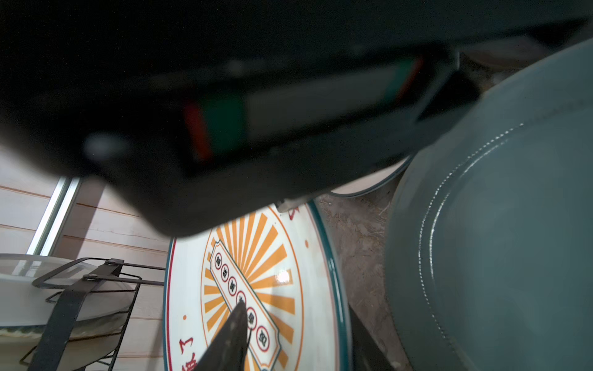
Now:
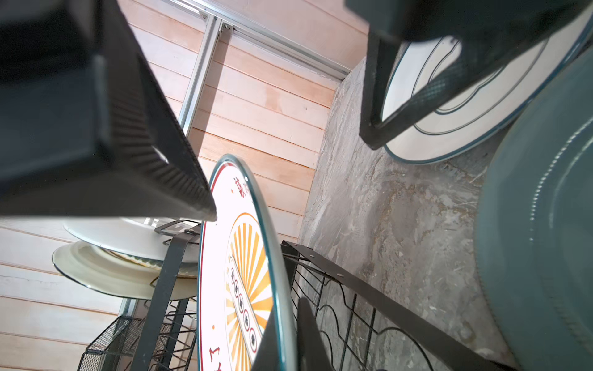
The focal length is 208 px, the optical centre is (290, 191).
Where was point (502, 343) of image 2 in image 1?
[405, 356]
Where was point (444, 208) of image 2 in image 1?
[361, 236]
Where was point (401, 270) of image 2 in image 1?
hidden
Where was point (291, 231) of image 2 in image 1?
hidden
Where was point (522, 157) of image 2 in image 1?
[411, 199]
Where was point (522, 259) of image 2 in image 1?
[414, 283]
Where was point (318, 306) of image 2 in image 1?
hidden
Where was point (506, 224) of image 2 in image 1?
[403, 254]
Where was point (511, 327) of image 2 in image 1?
[410, 344]
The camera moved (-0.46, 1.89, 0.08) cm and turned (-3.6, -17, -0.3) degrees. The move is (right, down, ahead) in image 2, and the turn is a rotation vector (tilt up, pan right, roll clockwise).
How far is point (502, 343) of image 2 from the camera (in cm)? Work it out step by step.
Match in image 1: (405, 356)
Lens distortion: small, but non-square pixels can throw off triangulation
Depth by eye ≈ 13.6 cm
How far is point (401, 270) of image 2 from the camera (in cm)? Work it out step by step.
Match in image 1: hidden, so can't triangulate
Depth by eye ≈ 22.7 cm
